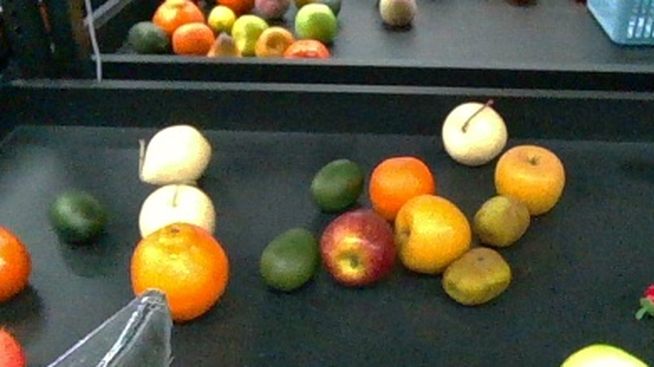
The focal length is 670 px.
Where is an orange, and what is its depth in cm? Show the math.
Position in the image: (176, 260)
Endpoints: (141, 241), (219, 296)
Size in pixels = sqrt((219 - 141)**2 + (296 - 241)**2) = 95 px
Actual size ~ 9.4 cm
Distance = focal length * actual size / size in pixels = 670 * 9.4 / 95 = 66.3 cm
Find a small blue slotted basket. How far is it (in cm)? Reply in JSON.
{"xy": [646, 0], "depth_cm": 133.6}
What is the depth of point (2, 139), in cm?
101.4
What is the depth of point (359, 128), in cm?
102.7
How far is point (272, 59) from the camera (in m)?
1.125
